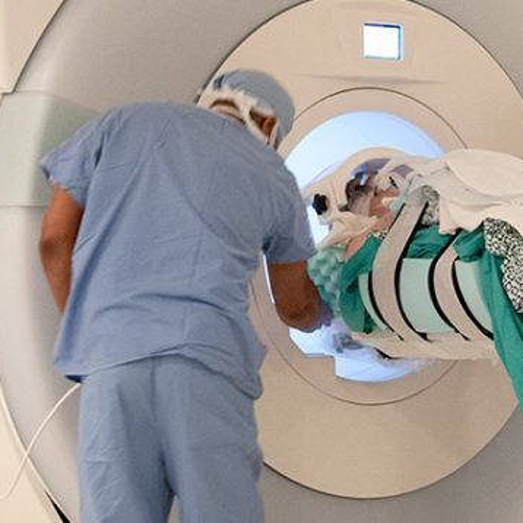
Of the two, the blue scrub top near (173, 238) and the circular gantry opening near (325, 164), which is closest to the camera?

The blue scrub top

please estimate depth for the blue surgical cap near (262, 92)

3.50 metres

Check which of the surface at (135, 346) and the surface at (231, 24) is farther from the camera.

The surface at (231, 24)

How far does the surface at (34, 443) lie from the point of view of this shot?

3.59 metres

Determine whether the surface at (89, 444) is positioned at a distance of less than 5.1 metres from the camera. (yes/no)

Yes

